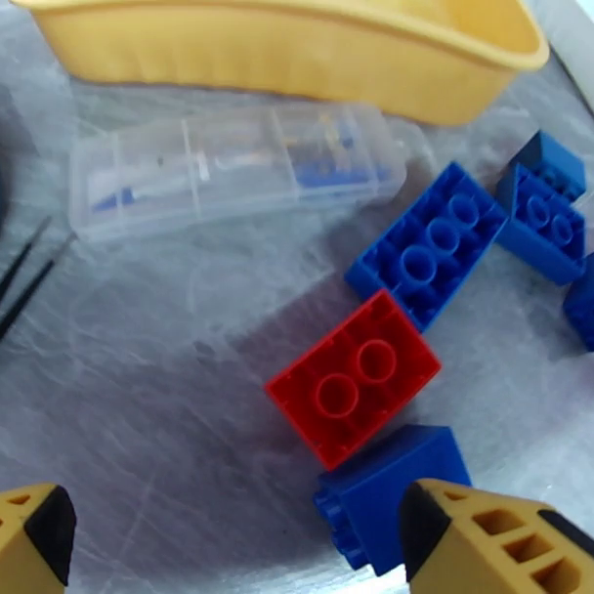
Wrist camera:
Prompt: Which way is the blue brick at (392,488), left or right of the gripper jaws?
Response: Right.

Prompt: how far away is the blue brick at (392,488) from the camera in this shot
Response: Approx. 9.9 centimeters.

